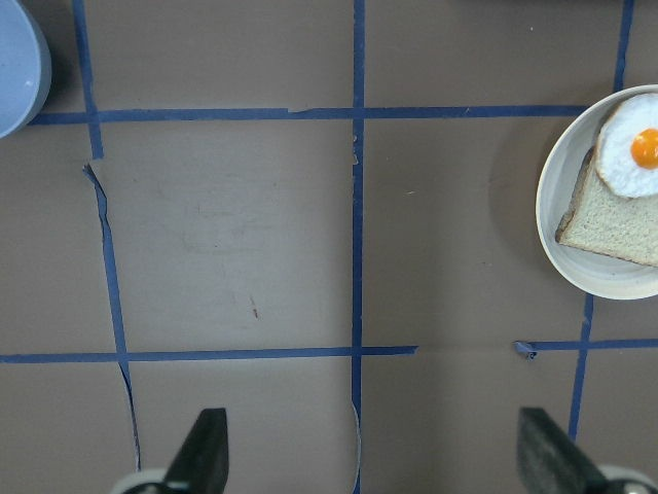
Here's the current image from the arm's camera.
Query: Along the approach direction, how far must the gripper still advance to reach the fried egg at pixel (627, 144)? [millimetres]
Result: 280 millimetres
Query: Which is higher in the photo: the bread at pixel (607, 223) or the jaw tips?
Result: The bread at pixel (607, 223)
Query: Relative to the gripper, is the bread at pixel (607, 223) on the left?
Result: No
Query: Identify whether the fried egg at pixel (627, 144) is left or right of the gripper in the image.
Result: Right
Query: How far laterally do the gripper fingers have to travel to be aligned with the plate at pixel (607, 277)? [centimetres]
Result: 25.8 centimetres to the right
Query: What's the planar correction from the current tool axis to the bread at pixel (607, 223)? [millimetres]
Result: 245 millimetres to the right; 48 millimetres up
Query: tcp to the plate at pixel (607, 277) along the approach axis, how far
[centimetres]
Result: 31.5 centimetres
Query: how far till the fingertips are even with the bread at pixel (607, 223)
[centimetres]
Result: 29.8 centimetres
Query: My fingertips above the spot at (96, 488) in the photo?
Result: Yes
